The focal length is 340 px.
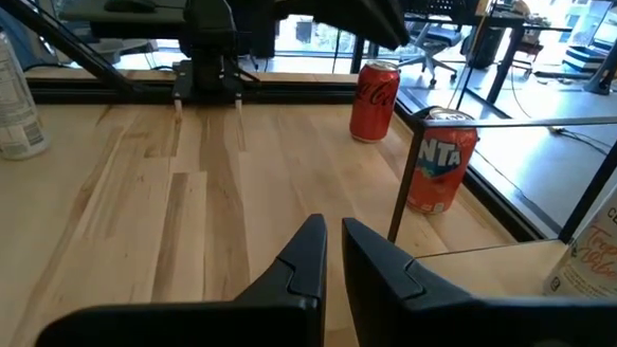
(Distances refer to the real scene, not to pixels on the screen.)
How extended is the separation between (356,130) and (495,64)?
3.68 metres

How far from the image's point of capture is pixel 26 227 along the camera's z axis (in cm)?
35.5

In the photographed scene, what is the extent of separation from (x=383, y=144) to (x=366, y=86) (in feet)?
0.35

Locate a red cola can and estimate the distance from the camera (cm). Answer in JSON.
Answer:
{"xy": [375, 102], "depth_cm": 53.9}

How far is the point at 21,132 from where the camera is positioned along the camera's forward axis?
0.43 m

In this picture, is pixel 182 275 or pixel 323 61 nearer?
pixel 182 275

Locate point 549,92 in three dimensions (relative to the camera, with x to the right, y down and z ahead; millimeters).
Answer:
(2598, -872, 3658)

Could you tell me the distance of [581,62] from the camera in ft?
13.39

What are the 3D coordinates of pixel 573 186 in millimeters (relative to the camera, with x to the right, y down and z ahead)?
(1690, 85, 2173)

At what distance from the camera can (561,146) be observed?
2.65 meters

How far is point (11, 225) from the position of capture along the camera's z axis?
0.35m

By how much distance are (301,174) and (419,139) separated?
264 millimetres

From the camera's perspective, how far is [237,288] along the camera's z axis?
32.2cm

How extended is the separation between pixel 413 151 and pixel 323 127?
376mm

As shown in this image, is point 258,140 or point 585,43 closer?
point 258,140

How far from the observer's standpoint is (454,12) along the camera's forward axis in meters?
2.27

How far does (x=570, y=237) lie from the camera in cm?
34.1

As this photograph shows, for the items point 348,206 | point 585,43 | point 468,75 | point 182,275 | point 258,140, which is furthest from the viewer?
point 585,43
